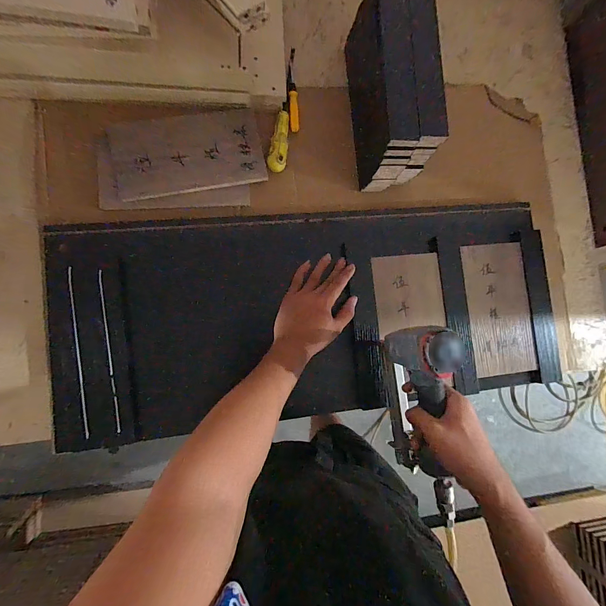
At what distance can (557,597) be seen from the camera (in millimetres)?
313

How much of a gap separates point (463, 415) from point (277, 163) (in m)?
0.498

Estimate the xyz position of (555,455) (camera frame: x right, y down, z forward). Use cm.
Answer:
(121.7, 73.6, 152.8)

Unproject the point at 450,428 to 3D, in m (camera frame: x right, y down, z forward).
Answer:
(0.185, 0.156, 0.399)

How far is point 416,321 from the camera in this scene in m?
0.588

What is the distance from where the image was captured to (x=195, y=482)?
0.930ft

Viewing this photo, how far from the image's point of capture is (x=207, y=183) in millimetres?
577

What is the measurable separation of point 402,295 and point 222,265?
1.110 feet

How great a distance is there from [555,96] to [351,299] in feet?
2.159

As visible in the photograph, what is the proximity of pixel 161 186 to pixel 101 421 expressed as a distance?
1.319 feet

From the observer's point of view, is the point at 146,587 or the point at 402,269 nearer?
the point at 146,587

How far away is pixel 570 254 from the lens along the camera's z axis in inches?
26.48

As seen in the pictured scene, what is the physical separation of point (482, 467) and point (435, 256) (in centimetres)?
36.9

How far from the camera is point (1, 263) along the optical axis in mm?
551

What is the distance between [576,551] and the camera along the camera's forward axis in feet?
4.307

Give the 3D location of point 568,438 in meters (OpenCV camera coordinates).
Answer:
(1.306, 0.665, 1.555)

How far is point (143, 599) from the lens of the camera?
0.199 metres

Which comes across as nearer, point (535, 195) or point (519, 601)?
point (519, 601)

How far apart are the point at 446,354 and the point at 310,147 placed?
1.502 feet

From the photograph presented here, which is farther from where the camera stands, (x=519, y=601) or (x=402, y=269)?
(x=402, y=269)

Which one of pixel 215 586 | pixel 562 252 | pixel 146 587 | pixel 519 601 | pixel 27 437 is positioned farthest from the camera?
pixel 562 252

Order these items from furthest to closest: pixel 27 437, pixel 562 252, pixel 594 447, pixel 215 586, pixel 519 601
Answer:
1. pixel 594 447
2. pixel 562 252
3. pixel 27 437
4. pixel 519 601
5. pixel 215 586

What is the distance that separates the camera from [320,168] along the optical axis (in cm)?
62.8
